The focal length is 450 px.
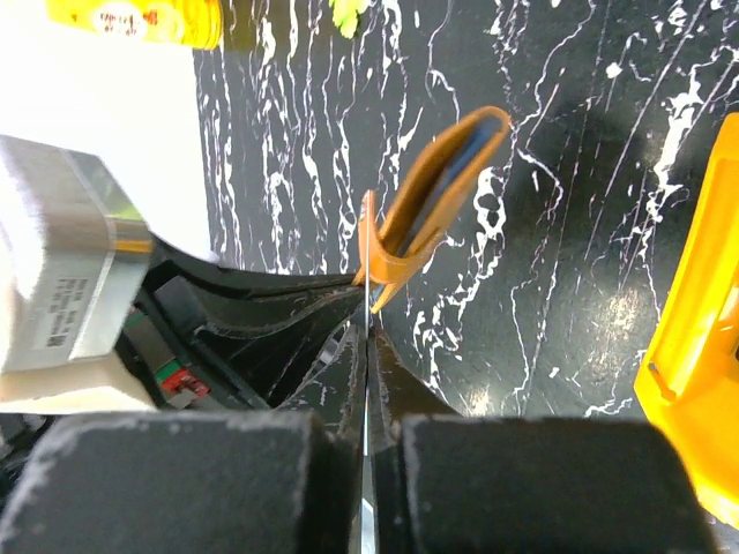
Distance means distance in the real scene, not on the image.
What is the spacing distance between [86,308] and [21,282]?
1.4 centimetres

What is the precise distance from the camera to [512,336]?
0.956 feet

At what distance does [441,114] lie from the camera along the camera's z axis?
299mm

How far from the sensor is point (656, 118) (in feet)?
0.660

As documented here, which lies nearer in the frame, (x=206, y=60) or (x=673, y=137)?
(x=673, y=137)

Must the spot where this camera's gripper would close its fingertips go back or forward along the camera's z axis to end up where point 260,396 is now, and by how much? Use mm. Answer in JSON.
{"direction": "forward", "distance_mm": 39}

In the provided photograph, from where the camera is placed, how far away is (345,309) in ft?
0.768

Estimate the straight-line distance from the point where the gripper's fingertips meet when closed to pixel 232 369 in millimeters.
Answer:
54

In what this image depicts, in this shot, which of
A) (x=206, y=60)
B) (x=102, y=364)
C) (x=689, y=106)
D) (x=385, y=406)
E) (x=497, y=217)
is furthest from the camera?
(x=206, y=60)

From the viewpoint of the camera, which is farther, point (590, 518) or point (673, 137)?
point (673, 137)

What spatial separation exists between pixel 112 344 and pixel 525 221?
224 millimetres

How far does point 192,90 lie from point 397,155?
1.524 feet

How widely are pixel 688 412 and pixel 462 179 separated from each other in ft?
0.425

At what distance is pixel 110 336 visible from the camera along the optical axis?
0.364ft

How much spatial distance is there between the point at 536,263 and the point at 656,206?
0.072 meters

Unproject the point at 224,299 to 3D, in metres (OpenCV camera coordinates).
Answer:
(-0.054, 0.006, 0.164)

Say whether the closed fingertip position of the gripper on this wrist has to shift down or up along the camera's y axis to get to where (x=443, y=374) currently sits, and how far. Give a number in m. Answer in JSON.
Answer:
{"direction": "down", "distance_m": 0.053}

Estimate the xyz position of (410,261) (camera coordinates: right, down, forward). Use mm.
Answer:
(17, -10, 213)

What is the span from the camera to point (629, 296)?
0.227 metres

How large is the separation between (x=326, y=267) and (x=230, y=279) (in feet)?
0.913

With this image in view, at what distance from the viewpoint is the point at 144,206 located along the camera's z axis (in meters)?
0.693

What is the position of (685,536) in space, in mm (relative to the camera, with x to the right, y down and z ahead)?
(20, 17, 29)

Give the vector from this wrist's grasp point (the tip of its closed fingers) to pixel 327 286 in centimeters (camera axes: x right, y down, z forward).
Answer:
(-2.1, -1.7, 7.2)

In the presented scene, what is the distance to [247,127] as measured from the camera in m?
0.535

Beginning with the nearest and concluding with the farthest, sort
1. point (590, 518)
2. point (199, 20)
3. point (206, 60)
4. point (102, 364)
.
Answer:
1. point (590, 518)
2. point (102, 364)
3. point (199, 20)
4. point (206, 60)

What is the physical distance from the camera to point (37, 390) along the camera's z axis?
0.102 meters

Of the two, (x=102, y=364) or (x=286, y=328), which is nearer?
(x=102, y=364)
